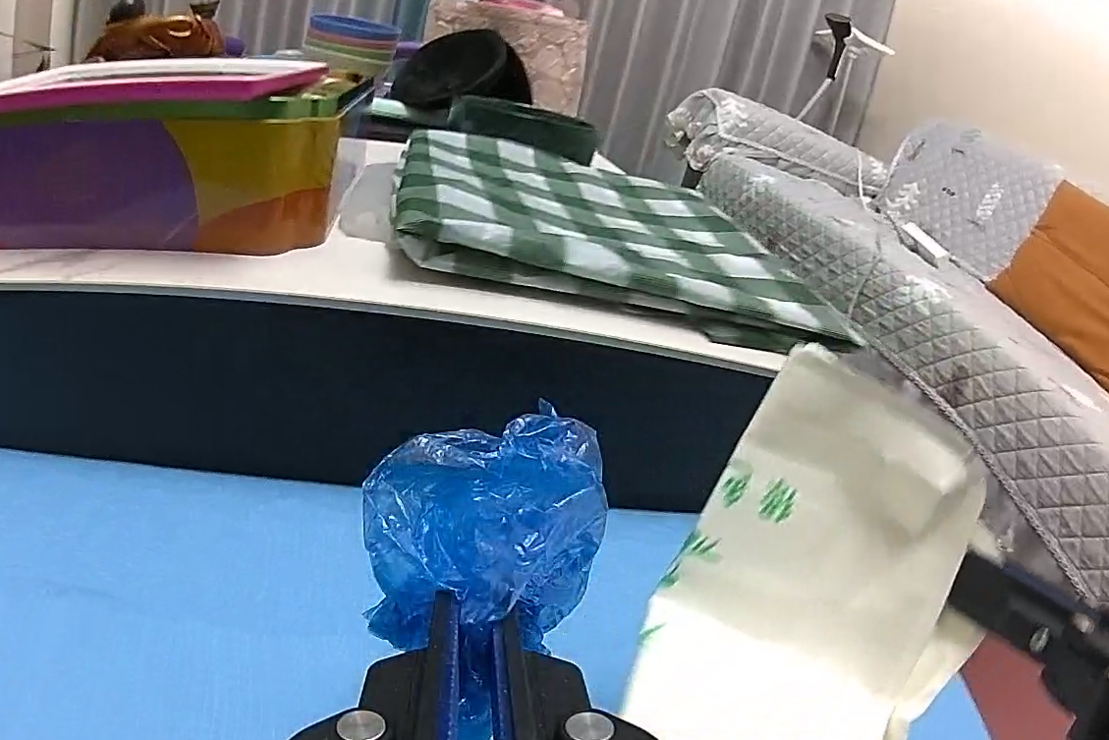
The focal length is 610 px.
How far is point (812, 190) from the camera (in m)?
1.224
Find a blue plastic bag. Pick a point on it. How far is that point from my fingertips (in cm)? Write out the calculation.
Where the fingertips would meet: pixel (476, 616), depth ≈ 13.1 cm
Blue plastic bag: pixel (489, 520), depth ≈ 11.5 cm
Forward = object depth − fingertip depth = 11.5 − 13.1 = -1.6 cm
Right of the fingertips ≈ 0.3 cm
Down from the fingertips ≈ -2.3 cm
Total distance = √(forward² + right² + down²) = √((-1.6)² + 0.3² + (-2.3)²) = 2.8 cm
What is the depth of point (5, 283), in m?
0.209
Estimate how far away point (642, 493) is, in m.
0.317
